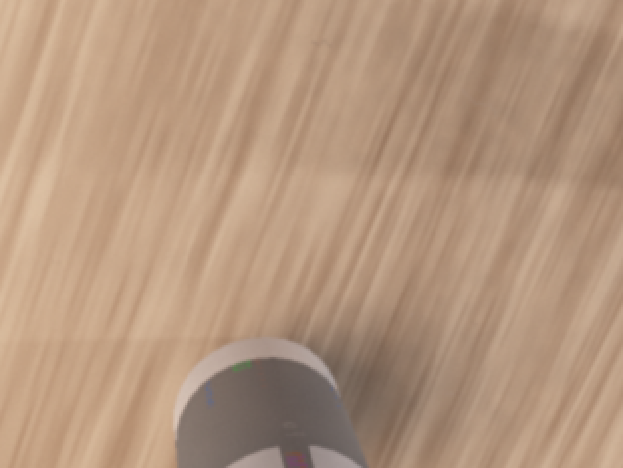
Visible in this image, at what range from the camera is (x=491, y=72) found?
1.080 feet

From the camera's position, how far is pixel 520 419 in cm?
37.8

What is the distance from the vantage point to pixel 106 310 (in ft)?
1.102

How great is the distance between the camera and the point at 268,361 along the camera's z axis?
0.332 metres

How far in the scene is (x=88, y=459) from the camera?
353 mm

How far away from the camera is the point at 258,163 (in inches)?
12.88
